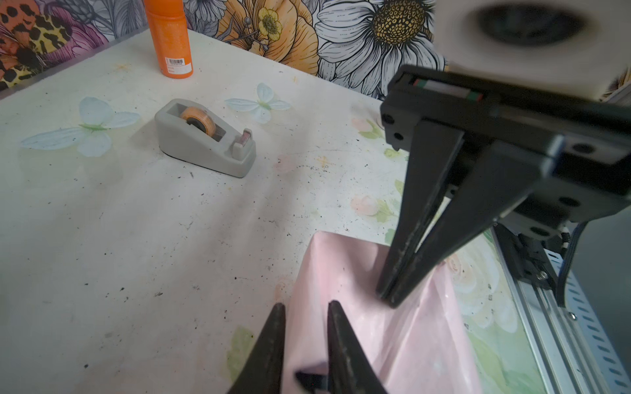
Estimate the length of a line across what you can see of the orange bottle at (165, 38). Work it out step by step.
True size ≈ 5.2 cm
Edge pixels: (153, 41), (187, 34)
Size in the image = √((187 - 153)² + (41 - 34)²) = 35 px
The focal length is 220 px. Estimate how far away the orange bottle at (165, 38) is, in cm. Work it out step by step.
Depth = focal length · true size / size in the image = 220 · 5.2 / 35 = 32.7 cm
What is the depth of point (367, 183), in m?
0.350
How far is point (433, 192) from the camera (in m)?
0.097
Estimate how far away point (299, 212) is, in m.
0.289
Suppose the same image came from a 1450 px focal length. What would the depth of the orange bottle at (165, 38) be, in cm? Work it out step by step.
Depth = focal length · true size / size in the image = 1450 · 5.2 / 35 = 215.4 cm
